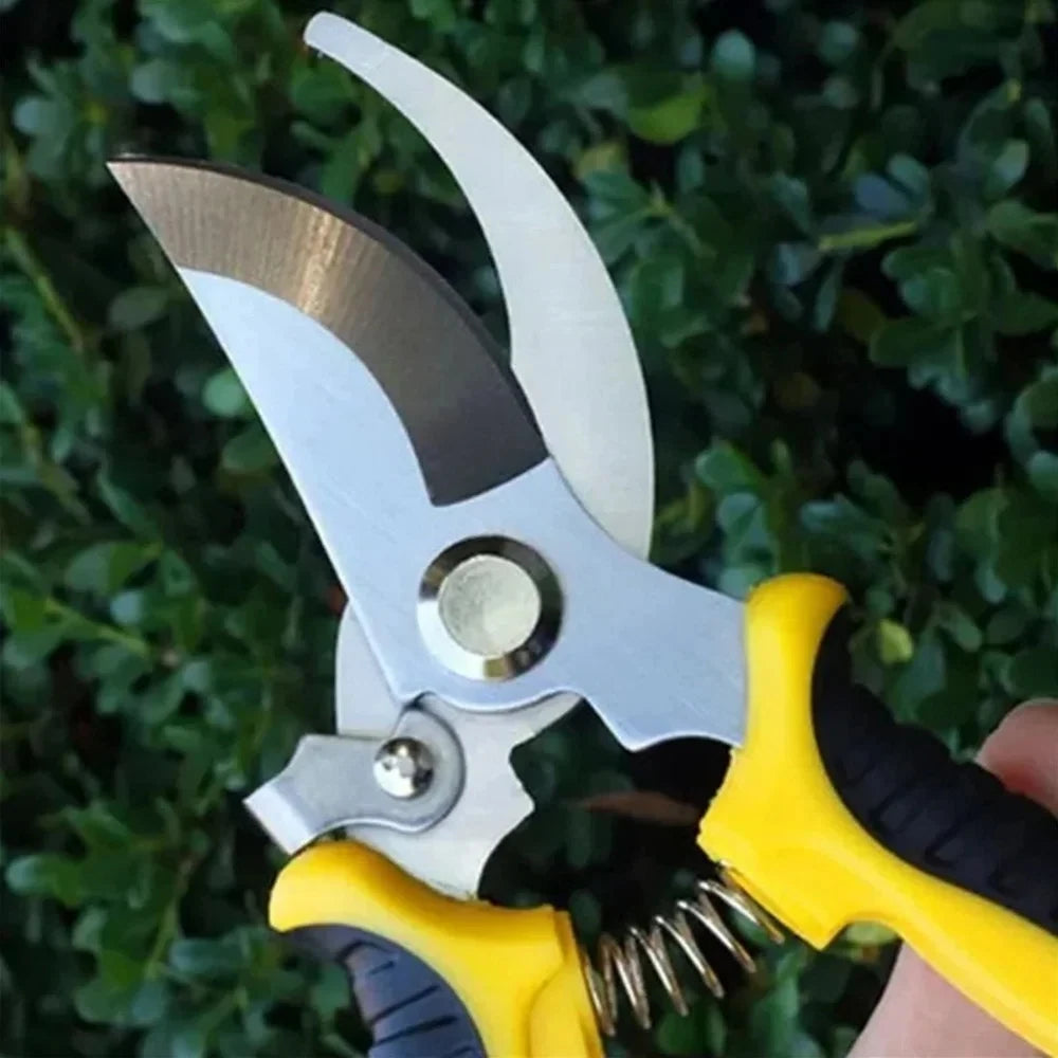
What's the depth of the round pivot rivet at (489,607) in this frame?
45.5 centimeters
What's the z-distance of the coil spring from the camera?
44.4 centimeters
farther from camera: the spot at pixel (855,754) or the spot at pixel (859,21)?
the spot at pixel (859,21)
